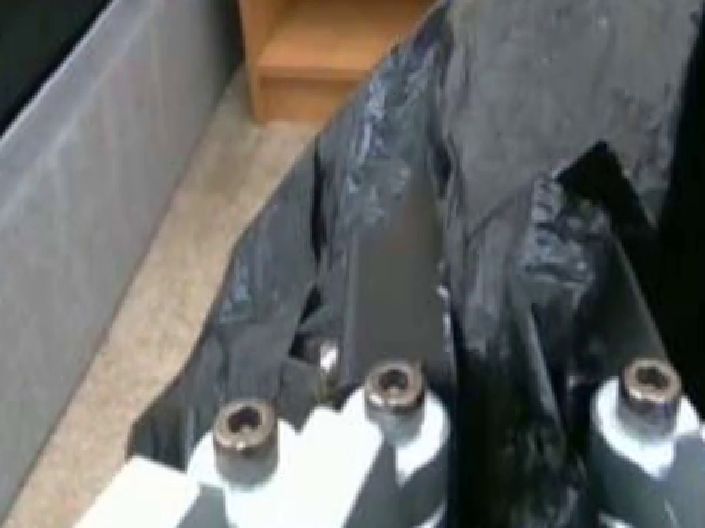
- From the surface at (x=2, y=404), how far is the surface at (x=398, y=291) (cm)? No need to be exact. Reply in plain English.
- That's roughly 59 centimeters.
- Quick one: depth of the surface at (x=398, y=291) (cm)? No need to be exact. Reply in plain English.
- Roughly 11 centimeters from the viewpoint.
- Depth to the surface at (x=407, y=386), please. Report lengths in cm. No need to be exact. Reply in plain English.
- Looks like 9 centimeters.
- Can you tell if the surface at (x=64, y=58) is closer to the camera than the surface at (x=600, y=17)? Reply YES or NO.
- NO
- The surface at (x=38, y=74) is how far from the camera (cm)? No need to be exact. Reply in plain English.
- The depth is 67 centimeters.
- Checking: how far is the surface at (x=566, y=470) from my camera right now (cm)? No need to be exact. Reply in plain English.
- Roughly 9 centimeters from the viewpoint.
